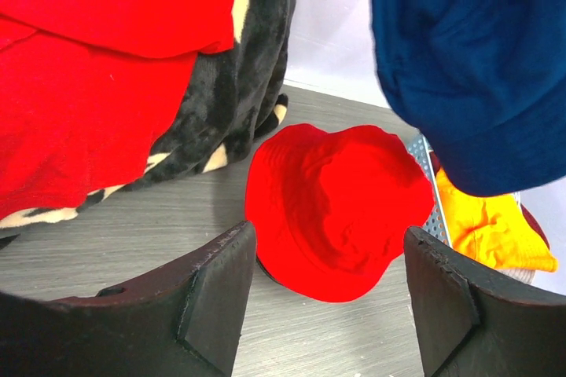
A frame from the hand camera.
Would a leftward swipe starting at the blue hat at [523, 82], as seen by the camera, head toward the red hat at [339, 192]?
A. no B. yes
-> B
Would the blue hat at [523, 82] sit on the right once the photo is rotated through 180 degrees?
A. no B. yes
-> A
